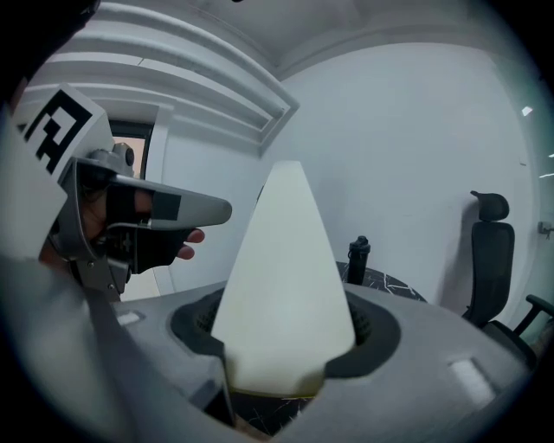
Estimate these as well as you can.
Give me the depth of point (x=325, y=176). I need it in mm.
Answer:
about 1001 millimeters
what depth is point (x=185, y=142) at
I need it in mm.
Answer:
about 839 millimeters
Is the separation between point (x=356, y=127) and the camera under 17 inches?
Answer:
no
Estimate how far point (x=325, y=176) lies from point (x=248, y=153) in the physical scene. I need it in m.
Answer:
about 0.853 meters
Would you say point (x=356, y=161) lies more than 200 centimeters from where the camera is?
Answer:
no
